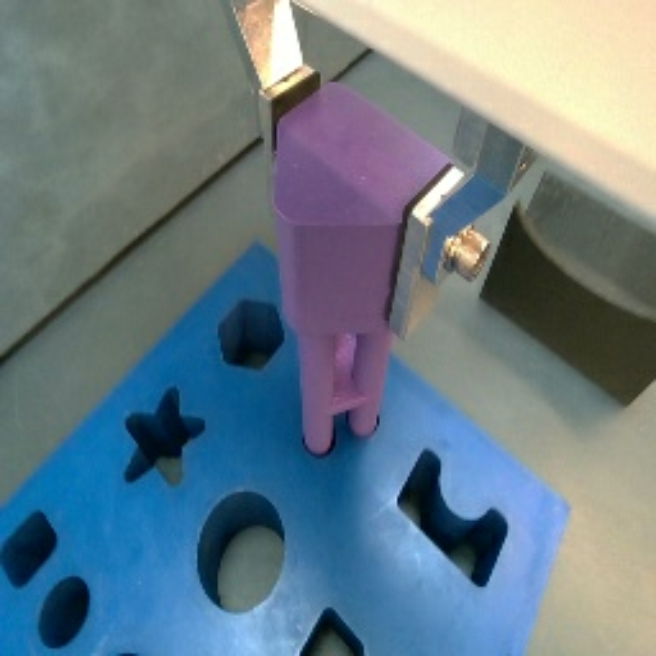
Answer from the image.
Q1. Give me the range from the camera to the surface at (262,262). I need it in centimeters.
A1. 27.9 centimeters from the camera.

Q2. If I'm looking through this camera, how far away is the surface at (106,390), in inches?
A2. The camera is 11.5 inches from the surface at (106,390).

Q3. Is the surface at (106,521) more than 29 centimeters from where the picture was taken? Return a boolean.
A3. false

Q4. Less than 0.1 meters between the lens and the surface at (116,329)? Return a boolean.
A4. false

